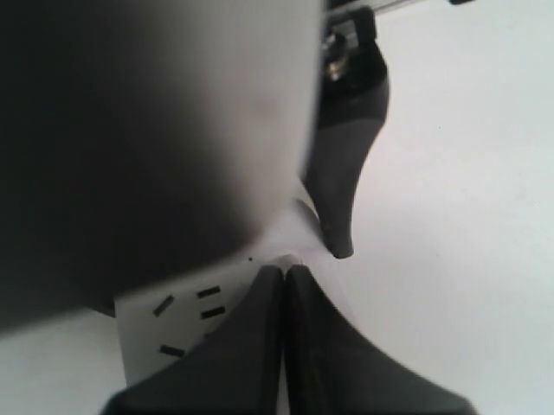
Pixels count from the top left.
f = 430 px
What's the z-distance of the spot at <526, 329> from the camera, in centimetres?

About 13.0 cm

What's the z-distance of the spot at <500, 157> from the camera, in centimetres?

About 14.6 cm

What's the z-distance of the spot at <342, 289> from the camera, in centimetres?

About 13.9 cm

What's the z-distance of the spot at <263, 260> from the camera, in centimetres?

About 12.5 cm

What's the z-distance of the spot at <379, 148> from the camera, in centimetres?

About 15.1 cm

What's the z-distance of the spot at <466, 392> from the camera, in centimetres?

About 12.7 cm

